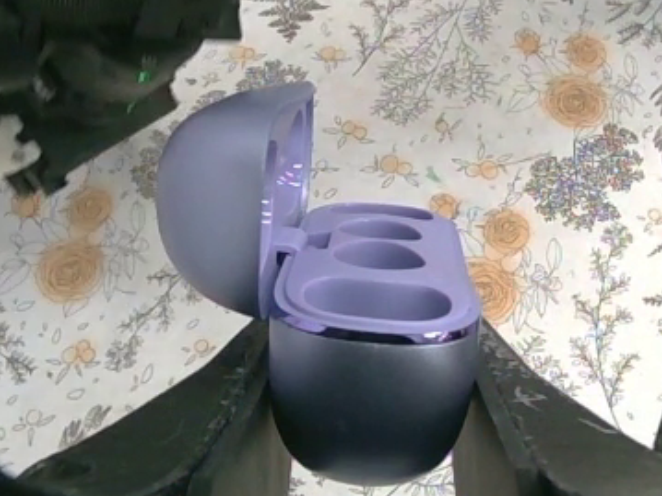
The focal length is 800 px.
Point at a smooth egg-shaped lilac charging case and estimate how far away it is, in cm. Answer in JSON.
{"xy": [343, 271], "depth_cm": 10.5}
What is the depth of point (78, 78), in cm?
31.5
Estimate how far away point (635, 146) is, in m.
0.496
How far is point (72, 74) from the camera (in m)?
0.314
